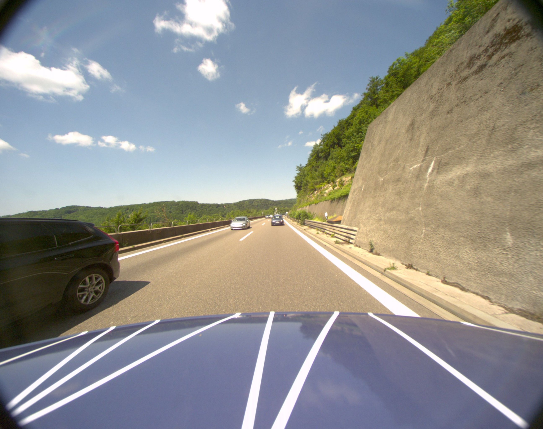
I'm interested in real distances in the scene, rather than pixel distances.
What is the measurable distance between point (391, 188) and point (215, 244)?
934 centimetres

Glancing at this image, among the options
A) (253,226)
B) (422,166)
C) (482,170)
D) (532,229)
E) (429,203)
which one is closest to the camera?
(532,229)

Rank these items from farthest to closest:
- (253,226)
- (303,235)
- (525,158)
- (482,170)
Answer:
(253,226) → (303,235) → (482,170) → (525,158)

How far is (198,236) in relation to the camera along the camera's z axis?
16.1m

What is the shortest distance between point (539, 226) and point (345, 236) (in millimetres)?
6271

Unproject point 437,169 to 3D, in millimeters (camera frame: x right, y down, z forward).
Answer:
(3864, -1093, 4473)

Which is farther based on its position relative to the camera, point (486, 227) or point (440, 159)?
point (440, 159)

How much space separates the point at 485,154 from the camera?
11.4 ft

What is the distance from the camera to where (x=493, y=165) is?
326cm

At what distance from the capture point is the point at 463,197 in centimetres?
365

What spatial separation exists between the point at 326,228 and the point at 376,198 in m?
5.51

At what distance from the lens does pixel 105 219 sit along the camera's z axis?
13881mm

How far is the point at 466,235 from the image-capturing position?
11.2ft

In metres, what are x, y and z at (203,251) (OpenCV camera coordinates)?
(-3.37, 1.71, 9.37)

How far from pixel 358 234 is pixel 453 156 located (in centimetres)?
409

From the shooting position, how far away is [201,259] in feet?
25.2

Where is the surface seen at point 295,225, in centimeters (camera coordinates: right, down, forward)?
(293, 120, 2496)

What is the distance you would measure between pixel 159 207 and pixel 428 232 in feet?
76.1

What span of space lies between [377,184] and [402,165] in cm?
135

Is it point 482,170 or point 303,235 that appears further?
point 303,235

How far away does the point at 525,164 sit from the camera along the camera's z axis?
2829mm

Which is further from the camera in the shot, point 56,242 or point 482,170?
point 482,170

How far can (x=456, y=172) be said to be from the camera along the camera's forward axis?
396cm
